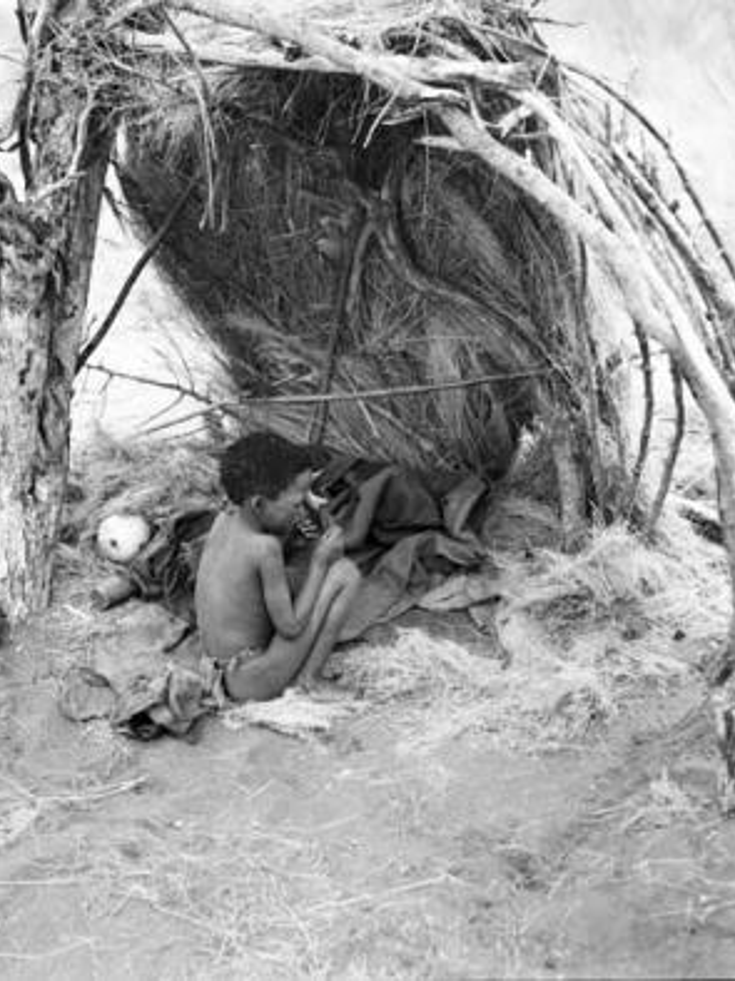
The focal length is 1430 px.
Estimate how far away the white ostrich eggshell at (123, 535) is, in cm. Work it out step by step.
Edge pixels: (95, 536), (151, 536)
Physical size ≈ 21.0 cm
Size in pixels = 151 − 95 = 56 px
Depth = focal length × physical size ÷ size in pixels = 1430 × 21.0 ÷ 56 = 536.2 cm
